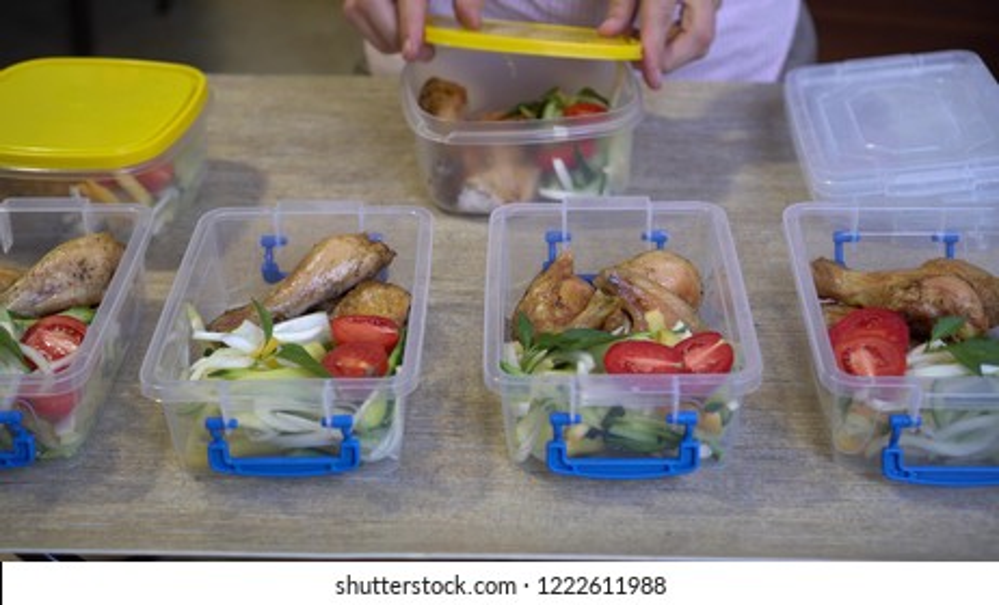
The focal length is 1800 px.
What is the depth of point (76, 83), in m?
1.284
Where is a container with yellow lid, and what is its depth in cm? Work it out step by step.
Location: (522, 113)
Edge pixels: (407, 119), (641, 106)
Apparent size = sqrt((641 - 407)^2 + (119 - 106)^2) = 234 px
Real size: about 16.0 cm
Depth = focal length * real size / apparent size = 1800 * 16.0 / 234 = 123.1 cm
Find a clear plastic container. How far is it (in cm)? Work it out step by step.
Location: (284, 402)
Edge pixels: (236, 474), (338, 204)
Apparent size = sqrt((338 - 236)^2 + (474 - 204)^2) = 289 px
Real size: about 16.3 cm
Depth = focal length * real size / apparent size = 1800 * 16.3 / 289 = 101.5 cm
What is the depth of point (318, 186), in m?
1.286
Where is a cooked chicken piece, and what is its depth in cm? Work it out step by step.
Location: (316, 279)
Edge pixels: (210, 329), (383, 245)
Apparent size = sqrt((383 - 210)^2 + (329 - 245)^2) = 192 px
Real size: about 11.9 cm
Depth = focal length * real size / apparent size = 1800 * 11.9 / 192 = 111.6 cm
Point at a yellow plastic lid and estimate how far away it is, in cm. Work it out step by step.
Location: (533, 39)
Edge pixels: (424, 31), (641, 48)
Apparent size = sqrt((641 - 424)^2 + (48 - 31)^2) = 218 px
Real size: about 14.5 cm
Depth = focal length * real size / apparent size = 1800 * 14.5 / 218 = 119.7 cm
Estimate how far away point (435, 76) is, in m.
1.304
